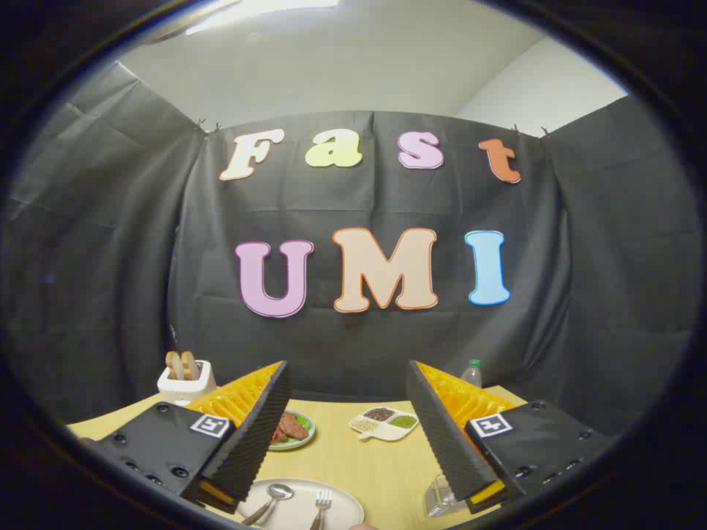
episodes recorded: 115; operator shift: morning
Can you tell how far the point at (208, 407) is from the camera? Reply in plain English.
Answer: 7.2 cm or so.
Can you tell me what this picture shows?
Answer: A two-jawed gripper with yellow inner parts reaches over a wooden table set with food, dishes and cutlery, in front of a black curtain decorated with colourful letters spelling "Fast UMI".
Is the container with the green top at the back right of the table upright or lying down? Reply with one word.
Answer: Upright
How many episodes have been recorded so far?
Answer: 115 episodes
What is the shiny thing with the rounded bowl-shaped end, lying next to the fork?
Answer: It is a spoon.
